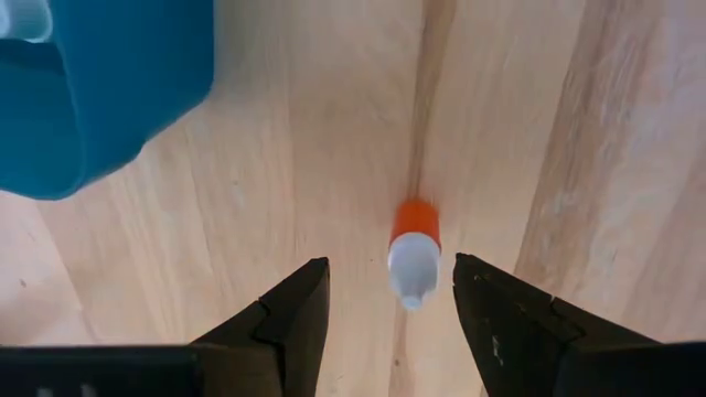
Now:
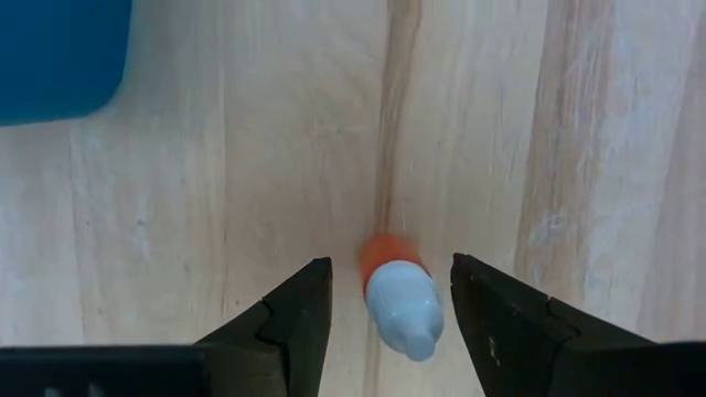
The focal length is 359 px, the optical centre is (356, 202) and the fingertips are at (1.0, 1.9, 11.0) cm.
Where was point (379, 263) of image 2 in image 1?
[400, 232]
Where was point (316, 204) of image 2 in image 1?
[361, 173]
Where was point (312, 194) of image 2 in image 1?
[358, 166]
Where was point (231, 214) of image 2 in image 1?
[297, 178]
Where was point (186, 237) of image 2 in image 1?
[267, 193]
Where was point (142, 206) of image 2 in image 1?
[235, 170]
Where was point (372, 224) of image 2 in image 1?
[405, 191]
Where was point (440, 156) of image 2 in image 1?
[467, 138]
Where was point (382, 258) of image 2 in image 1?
[404, 226]
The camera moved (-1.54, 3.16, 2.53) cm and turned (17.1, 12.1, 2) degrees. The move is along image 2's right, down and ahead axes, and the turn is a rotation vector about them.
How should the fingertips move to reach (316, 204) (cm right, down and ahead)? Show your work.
Match in image 1: (361, 173)
Lens distortion: small
Without the rotation = (361, 173) rotated by (-17.1, -12.1, -2) degrees = (284, 284)
Parallax in y = 284 - 204 = 80 px
Pixels from centre = 284 - 202 = 82 px
Depth = (focal length * move down - pixels from centre * move ahead) / parallax = (359 * 3.16 - 82 * 2.53) / 80 = (1134.44 - 207.46) / 80 = 926.98 / 80 = 11.6 cm
Right of the camera = (x - centre x) * depth / focal length = (316 - 356) * 11.6 / 359 = -1.3 cm
Down from the camera = (y - centre y) * depth / focal length = (204 - 202) * 11.6 / 359 = 0.1 cm
Offset = (right, down, depth) - fingertips = (-1.3, 0.1, 11.6) - (1.0, 1.9, 11.0) = (-2.3, -1.8, 0.6) cm
Between the fingers? maybe
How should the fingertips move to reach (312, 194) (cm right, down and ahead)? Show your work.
Match in image 1: (358, 166)
Lens distortion: small
Without the rotation = (358, 166) rotated by (-17.1, -12.1, -2) degrees = (281, 276)
Parallax in y = 276 - 194 = 82 px
Pixels from centre = 276 - 202 = 74 px
Depth = (focal length * move down - pixels from centre * move ahead) / parallax = (359 * 3.16 - 74 * 2.53) / 82 = (1134.44 - 187.22) / 82 = 947.22 / 82 = 11.6 cm
Right of the camera = (x - centre x) * depth / focal length = (312 - 356) * 11.6 / 359 = -1.4 cm
Down from the camera = (y - centre y) * depth / focal length = (194 - 202) * 11.6 / 359 = -0.3 cm
Offset = (right, down, depth) - fingertips = (-1.4, -0.3, 11.6) - (1.0, 1.9, 11.0) = (-2.4, -2.2, 0.6) cm
Between the fingers? no
